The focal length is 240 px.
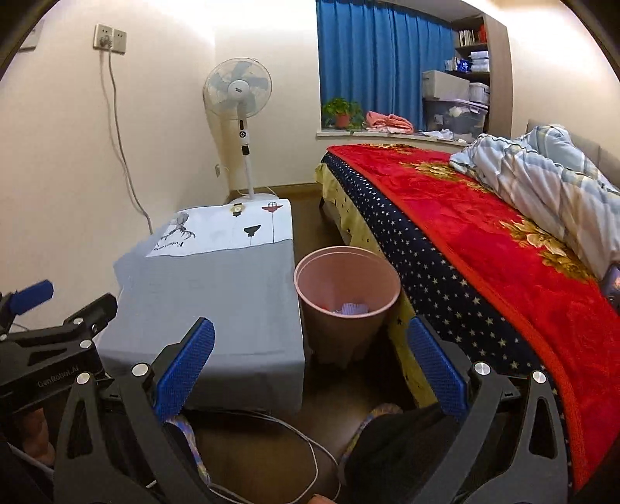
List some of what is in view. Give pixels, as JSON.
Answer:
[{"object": "white cable", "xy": [302, 438]}]

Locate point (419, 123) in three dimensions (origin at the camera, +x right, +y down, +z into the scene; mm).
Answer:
(1252, -1507, 2220)

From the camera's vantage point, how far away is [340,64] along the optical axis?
1.843 m

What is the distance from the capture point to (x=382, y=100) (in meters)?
2.076

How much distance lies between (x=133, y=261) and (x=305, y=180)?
156.7 cm

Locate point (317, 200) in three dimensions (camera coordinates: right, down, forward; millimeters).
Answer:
(57, -418, 1799)

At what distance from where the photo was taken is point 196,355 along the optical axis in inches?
3.65

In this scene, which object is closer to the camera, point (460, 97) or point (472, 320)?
point (472, 320)

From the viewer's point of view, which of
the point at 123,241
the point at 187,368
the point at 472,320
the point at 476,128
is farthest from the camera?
the point at 476,128

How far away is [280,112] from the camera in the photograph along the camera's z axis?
1.560 metres

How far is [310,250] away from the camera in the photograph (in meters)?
1.264

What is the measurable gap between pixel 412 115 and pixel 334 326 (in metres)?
2.665

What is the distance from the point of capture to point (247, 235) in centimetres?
70.0

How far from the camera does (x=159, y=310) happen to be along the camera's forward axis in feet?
1.458

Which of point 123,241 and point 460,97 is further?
point 460,97

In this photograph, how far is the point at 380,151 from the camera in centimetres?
114.5

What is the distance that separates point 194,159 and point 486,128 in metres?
2.718

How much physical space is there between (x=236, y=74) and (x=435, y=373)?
1.613 metres
